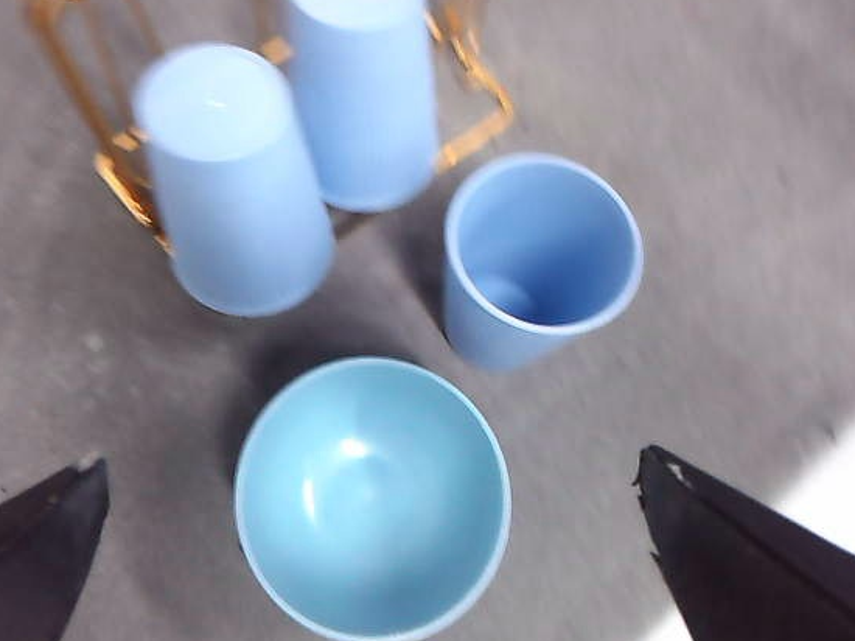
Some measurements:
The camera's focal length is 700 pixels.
Q: in my own camera frame should I move up or down so I'm pointing straight at the bowl at pixel 372,479
Use a full sentence.
A: In the camera picture, the vertical way to aim at the bowl at pixel 372,479 is down.
Q: The cup at pixel 544,248 is on the left or the right of the end effector? Use a full sentence.
A: To line up with the cup at pixel 544,248, the gripper must shift right.
Q: Exercise: find the lateral displacement from the fingertips to the bowl at pixel 372,479. Use a full sentence.
A: The sideways correction needed to align the end effector with the bowl at pixel 372,479 is 0.003 m left.
